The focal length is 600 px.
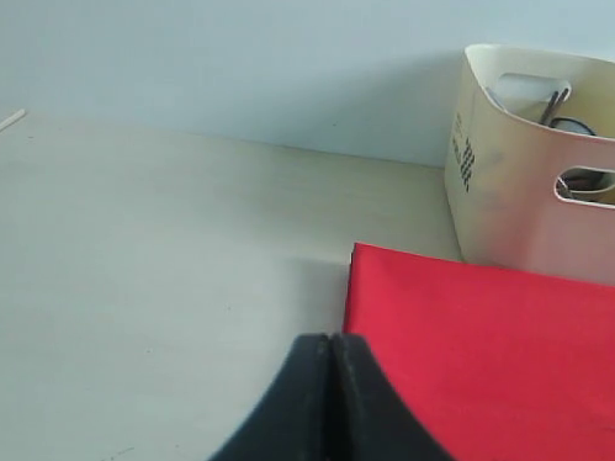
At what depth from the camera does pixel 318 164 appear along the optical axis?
0.661 m

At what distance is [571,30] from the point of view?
57.6 centimetres

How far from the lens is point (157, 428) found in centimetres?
34.2

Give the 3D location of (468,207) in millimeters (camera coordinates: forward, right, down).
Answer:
(501, 135, -19)

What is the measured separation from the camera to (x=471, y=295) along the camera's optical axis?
17.41 inches

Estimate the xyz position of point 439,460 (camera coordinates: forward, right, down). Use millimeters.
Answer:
(75, 16, 28)

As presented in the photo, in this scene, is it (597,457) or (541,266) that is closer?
(597,457)

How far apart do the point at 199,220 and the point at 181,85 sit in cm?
19.4

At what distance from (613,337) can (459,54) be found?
315mm

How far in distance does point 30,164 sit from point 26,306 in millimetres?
217

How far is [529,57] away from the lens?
1.951 ft

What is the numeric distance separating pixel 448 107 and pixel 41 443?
485 mm

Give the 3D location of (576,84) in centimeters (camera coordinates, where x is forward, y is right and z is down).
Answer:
(60.6, 27.2, -14.8)

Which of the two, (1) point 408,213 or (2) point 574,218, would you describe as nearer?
(2) point 574,218

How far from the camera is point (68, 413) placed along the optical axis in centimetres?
34.7

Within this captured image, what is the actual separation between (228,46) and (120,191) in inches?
7.43

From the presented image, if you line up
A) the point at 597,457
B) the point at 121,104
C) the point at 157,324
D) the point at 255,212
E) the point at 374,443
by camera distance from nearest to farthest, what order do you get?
the point at 374,443, the point at 597,457, the point at 157,324, the point at 255,212, the point at 121,104

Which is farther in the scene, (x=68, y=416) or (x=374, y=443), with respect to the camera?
(x=68, y=416)

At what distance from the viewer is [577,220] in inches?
17.16

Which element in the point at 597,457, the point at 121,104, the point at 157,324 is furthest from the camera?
the point at 121,104

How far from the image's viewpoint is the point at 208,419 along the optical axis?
350 millimetres

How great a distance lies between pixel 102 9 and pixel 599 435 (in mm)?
574

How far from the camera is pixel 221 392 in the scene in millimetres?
368
